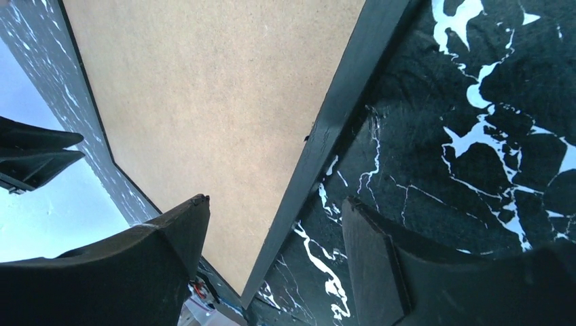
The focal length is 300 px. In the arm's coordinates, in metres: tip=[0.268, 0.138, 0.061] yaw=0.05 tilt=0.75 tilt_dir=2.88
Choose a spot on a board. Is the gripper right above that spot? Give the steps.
Board: pixel (217, 87)
Going straight down, the gripper lands at: (319, 164)
Error right in the picture ≈ -0.086 m
Error up in the picture ≈ 0.025 m
Picture right, in the arm's axes = (cos(yaw), sin(yaw)) = (cos(0.05), sin(0.05)) = (0.999, 0.050)
Picture up, in the arm's axes = (-sin(yaw), cos(yaw)) = (-0.050, 0.999)
Move = error right × picture right + error up × picture up = -0.086 × (0.999, 0.050) + 0.025 × (-0.050, 0.999) = (-0.087, 0.021) m
New position = tip + move = (0.268, 0.138) + (-0.087, 0.021) = (0.181, 0.159) m
Distance to move = √((-0.087)² + 0.021²) = 0.089 m
Lined up (within 0.02 m)? 0.089 ≥ 0.02, so no
